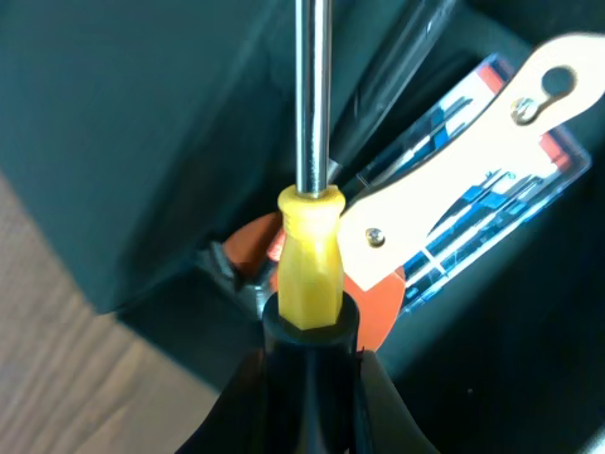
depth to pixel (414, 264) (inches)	8.2
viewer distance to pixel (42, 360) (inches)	10.8
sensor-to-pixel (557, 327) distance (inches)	7.7
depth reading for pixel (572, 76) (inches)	5.0
